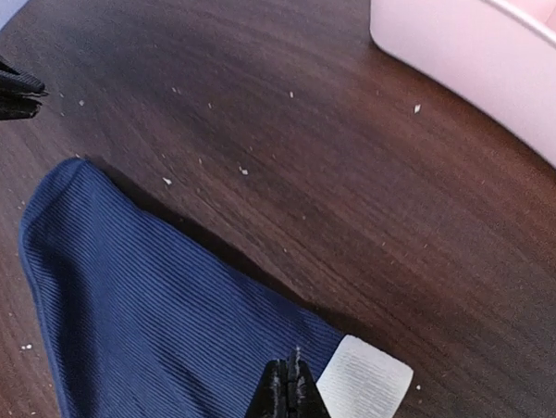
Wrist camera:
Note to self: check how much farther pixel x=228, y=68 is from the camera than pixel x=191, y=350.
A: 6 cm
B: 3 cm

A: 6 cm

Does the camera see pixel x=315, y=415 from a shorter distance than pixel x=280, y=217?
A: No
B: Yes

B: Yes

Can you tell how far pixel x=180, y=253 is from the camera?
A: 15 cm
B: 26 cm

A: 15 cm

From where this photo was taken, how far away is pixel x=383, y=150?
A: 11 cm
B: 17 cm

B: 17 cm

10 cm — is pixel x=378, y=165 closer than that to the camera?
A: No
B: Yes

A: No

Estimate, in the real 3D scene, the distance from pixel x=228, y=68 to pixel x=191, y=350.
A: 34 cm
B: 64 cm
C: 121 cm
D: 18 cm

D: 18 cm

